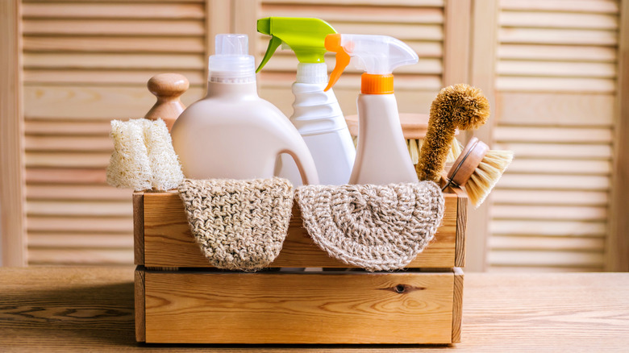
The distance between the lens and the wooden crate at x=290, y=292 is 98.4 cm.
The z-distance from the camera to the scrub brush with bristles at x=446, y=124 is 97.9 cm.
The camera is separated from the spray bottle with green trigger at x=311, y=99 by 102.9 cm.
